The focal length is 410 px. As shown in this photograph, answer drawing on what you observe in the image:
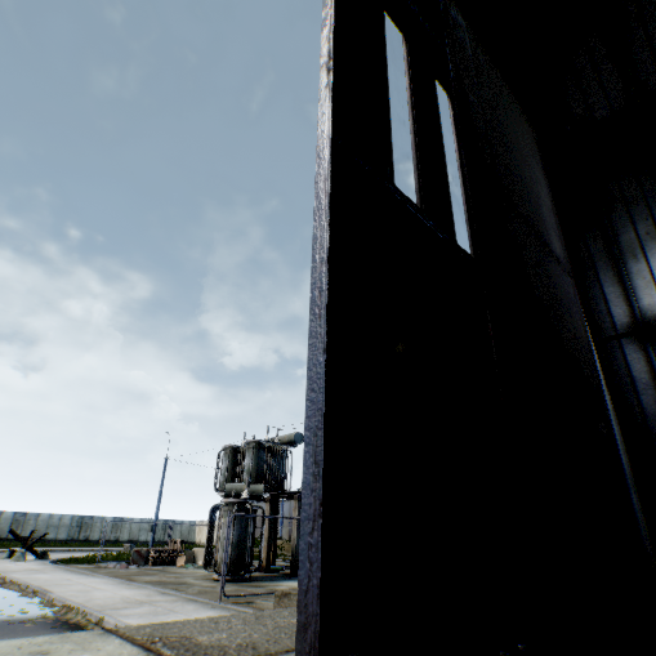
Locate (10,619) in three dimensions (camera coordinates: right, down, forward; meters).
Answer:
(-6.92, 6.38, 8.39)

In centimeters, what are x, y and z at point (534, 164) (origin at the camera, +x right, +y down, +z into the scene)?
(444, -348, 930)

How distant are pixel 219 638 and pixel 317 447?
335 centimetres

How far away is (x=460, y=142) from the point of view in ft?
19.0

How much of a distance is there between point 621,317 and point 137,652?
12.3 m

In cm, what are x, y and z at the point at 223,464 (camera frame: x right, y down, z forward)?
(-631, 833, 2414)

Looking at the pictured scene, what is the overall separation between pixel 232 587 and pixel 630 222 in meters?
16.1

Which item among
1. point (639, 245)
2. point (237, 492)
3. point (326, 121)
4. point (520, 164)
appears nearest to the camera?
point (326, 121)

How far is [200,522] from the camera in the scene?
5828 centimetres

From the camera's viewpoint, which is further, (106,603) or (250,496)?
(250,496)

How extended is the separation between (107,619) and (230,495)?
1097cm

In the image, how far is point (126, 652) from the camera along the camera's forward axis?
385 centimetres

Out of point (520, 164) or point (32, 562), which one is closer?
point (520, 164)

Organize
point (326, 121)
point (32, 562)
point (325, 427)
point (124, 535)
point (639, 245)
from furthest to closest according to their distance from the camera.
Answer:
point (124, 535), point (32, 562), point (639, 245), point (326, 121), point (325, 427)

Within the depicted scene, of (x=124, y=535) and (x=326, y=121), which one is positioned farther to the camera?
(x=124, y=535)

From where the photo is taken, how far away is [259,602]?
10363 mm

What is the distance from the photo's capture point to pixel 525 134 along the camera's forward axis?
31.4 ft

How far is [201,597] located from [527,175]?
13.1m

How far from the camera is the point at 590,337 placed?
10.8 metres

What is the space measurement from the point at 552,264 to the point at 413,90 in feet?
12.6

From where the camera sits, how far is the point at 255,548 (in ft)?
110

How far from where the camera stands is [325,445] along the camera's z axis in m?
2.97

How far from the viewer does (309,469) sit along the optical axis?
2962mm
